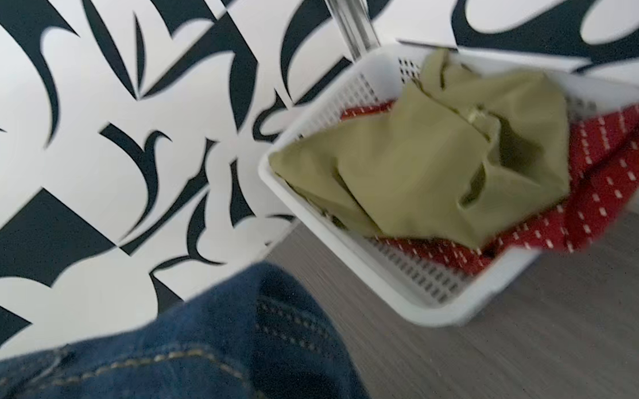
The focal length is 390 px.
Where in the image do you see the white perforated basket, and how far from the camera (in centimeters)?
[401, 303], 35.6 centimeters

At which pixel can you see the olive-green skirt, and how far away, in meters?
(430, 167), 0.439 meters

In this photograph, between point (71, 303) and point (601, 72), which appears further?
point (71, 303)

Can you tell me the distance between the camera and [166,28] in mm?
453

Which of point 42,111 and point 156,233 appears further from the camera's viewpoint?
point 156,233

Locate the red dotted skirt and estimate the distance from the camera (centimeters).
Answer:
[607,178], 33.8 centimeters

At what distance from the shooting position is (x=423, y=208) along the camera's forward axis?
434 mm

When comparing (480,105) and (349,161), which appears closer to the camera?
(480,105)

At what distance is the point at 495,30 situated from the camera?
17.41 inches

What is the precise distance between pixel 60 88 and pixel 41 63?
0.032 m

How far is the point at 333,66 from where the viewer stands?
0.615 meters

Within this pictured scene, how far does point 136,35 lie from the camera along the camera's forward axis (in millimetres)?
436

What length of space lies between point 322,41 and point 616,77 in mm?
340

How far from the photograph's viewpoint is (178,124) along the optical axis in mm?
511

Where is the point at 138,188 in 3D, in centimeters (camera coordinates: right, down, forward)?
(-26.2, -1.5, 51.4)

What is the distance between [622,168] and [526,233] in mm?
79

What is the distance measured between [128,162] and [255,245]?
263 mm

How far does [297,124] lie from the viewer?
57.8 centimetres

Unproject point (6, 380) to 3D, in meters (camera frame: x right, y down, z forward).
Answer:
(-0.076, 0.041, 0.081)

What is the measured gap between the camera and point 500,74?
443mm
